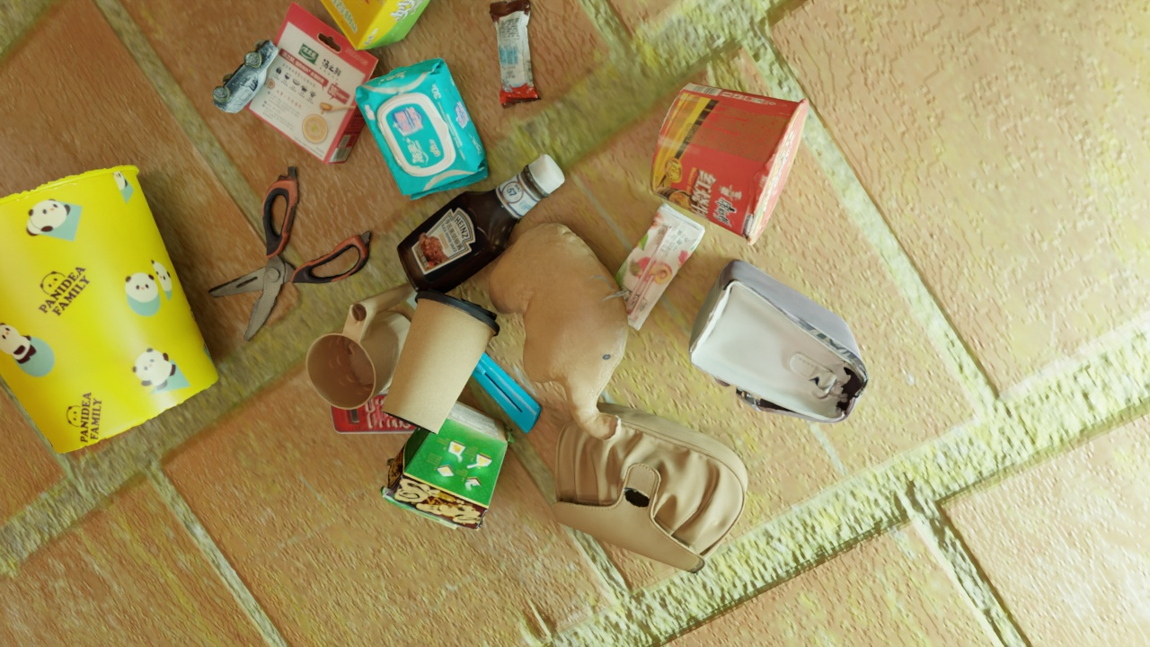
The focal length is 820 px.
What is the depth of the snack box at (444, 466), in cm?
89.9
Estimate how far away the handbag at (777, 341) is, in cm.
75.4
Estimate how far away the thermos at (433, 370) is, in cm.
83.5
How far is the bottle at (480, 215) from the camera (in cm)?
86.2
